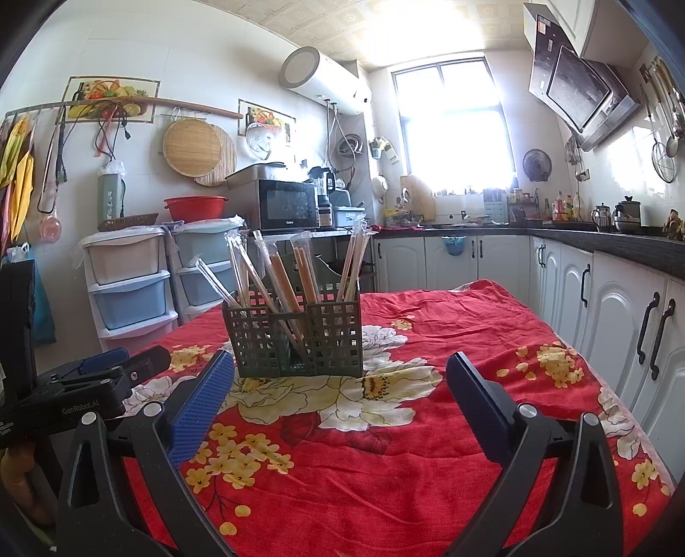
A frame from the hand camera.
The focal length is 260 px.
Prompt: Tell me how far into the scene the spot at pixel (404, 246) sits, measured from the camera.
Response: It's 201 centimeters away.

Prompt: How much more depth does the spot at pixel (504, 184) have than the spot at pixel (450, 476)?
Response: Close to 181 centimeters.

Prompt: i need the depth for the spot at pixel (214, 78)
Response: 116 centimeters, roughly.

Prompt: is the spot at pixel (462, 457) more distant from the lens than the spot at pixel (378, 187)
Answer yes or no.
Response: No

Prompt: how far is it the spot at pixel (214, 78) to the spot at pixel (404, 246)
Response: Around 188 centimeters.

